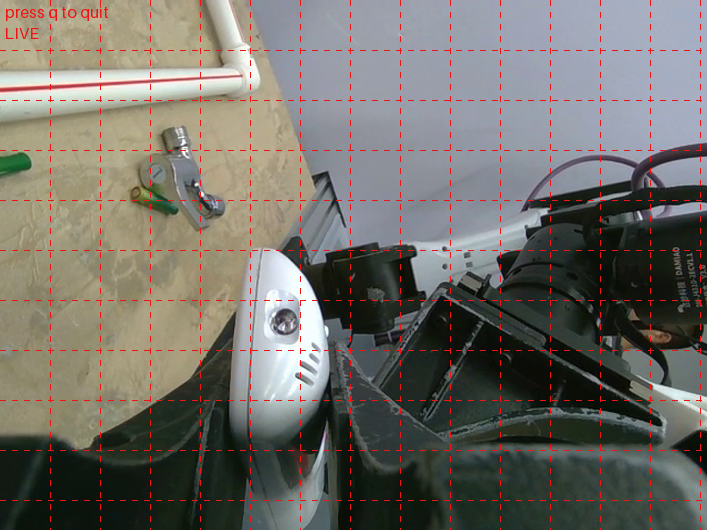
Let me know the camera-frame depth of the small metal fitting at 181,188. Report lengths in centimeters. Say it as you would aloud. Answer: Thirty-five centimetres
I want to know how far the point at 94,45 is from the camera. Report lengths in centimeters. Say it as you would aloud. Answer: Thirty-three centimetres
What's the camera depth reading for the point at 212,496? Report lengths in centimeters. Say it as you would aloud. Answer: Eight centimetres
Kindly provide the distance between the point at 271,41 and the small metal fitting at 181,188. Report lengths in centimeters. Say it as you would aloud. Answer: Forty-two centimetres
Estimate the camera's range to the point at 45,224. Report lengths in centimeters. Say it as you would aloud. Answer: Twenty-six centimetres
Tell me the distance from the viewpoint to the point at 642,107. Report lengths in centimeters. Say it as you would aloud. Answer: Sixty-seven centimetres
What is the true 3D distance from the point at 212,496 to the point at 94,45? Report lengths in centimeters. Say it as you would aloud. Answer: Thirty-six centimetres
